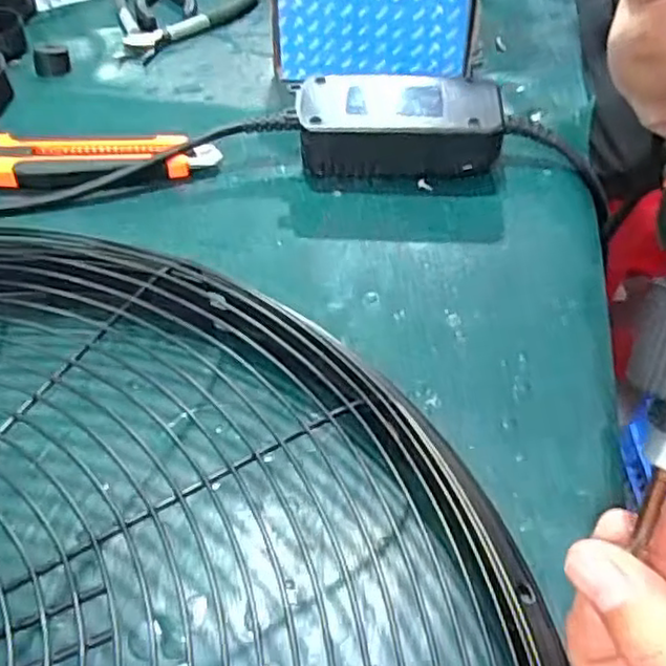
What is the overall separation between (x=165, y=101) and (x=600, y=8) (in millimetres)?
607

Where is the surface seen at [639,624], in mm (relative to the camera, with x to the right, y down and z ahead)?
(77, 73, 178)

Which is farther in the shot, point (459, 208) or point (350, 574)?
point (459, 208)

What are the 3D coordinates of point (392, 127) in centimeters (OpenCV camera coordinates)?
(3.4, -11.6, 39.0)

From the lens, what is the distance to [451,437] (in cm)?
30.4

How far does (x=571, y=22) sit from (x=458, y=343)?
1.120 ft

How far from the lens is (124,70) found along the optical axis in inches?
19.71

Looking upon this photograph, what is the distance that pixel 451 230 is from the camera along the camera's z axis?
386 mm

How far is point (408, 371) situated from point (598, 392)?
8.6cm

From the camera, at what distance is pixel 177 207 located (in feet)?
1.32

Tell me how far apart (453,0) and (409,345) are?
0.23 metres

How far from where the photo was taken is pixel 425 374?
0.33 m

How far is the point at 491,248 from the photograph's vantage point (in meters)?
0.38

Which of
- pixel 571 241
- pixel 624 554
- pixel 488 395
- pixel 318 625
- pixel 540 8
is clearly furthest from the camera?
pixel 540 8

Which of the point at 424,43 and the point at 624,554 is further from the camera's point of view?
the point at 424,43

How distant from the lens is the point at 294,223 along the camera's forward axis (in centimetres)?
39.3

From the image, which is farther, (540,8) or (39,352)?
(540,8)

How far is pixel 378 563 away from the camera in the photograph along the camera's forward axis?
270 mm

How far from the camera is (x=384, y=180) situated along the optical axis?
16.34 inches

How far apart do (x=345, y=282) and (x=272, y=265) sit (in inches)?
1.60

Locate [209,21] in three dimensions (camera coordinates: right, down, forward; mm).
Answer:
(-98, -246, 545)

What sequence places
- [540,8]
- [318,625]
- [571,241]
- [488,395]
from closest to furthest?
1. [318,625]
2. [488,395]
3. [571,241]
4. [540,8]

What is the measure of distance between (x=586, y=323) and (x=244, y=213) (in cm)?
19.4
